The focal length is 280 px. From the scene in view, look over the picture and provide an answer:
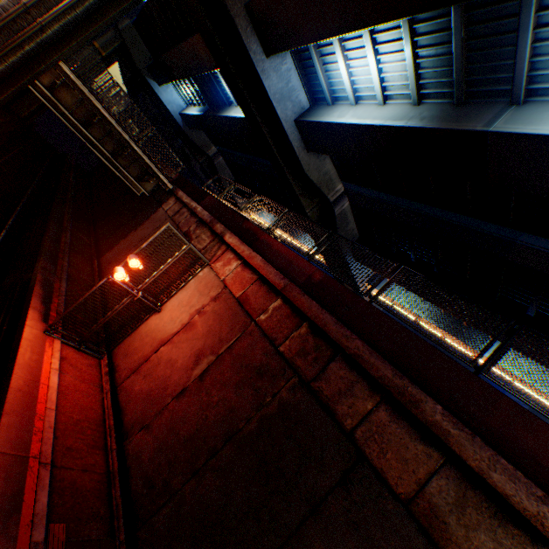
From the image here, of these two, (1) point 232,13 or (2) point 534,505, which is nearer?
(2) point 534,505

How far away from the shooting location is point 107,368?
30.5 feet

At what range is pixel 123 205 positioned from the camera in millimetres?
20540

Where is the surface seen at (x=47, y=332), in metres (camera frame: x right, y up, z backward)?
(-6.80, -1.75, -8.43)

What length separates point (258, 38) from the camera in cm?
1357

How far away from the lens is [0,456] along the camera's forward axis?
201 inches

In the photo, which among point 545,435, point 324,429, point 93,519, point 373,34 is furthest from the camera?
point 373,34

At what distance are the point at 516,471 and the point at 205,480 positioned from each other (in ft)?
17.3

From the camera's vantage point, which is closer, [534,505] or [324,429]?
[534,505]

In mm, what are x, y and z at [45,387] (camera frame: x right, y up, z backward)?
(-5694, -2812, -6976)

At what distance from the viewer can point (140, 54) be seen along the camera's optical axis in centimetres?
3126

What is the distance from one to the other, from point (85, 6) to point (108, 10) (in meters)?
1.19

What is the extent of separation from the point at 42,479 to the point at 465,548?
23.4ft

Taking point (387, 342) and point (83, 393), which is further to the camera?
point (83, 393)

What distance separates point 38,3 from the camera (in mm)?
9892

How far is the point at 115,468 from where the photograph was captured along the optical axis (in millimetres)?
6748

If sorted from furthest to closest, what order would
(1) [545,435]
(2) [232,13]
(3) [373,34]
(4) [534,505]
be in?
1. (2) [232,13]
2. (3) [373,34]
3. (1) [545,435]
4. (4) [534,505]

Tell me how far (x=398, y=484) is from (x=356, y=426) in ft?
3.22

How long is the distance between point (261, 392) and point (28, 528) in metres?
4.42

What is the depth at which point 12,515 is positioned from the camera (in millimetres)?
4627

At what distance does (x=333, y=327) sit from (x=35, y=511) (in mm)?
6351

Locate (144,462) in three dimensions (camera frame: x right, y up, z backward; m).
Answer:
(-3.07, -4.44, -6.63)

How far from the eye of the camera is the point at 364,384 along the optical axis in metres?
5.32
